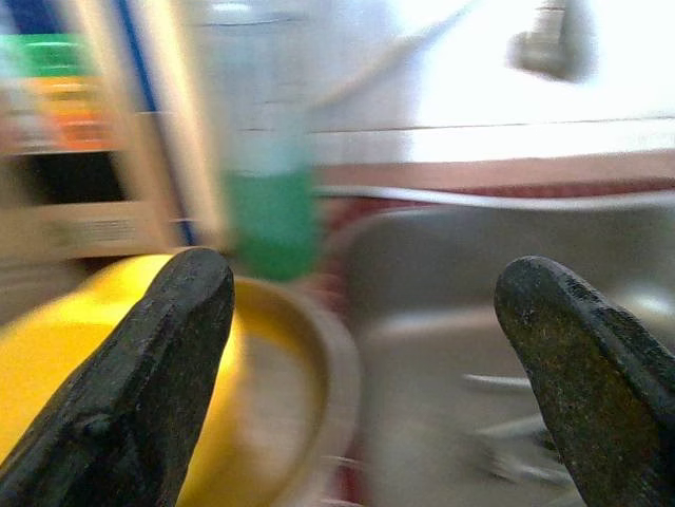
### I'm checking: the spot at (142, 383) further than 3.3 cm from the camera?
Yes.

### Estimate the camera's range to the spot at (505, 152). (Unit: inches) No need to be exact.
18 in.

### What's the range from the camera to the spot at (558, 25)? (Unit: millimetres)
391 mm.

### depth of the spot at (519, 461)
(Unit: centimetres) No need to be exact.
35 cm.

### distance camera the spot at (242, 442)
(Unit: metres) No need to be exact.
0.20 m.

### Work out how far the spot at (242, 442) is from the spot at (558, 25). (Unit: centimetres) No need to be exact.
43 cm.

